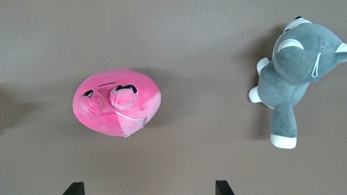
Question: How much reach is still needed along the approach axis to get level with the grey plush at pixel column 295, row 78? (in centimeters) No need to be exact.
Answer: Approx. 27 centimeters

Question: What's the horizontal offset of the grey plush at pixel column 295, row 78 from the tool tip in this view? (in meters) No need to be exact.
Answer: 0.27 meters to the right

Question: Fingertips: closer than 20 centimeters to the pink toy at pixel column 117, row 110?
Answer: No

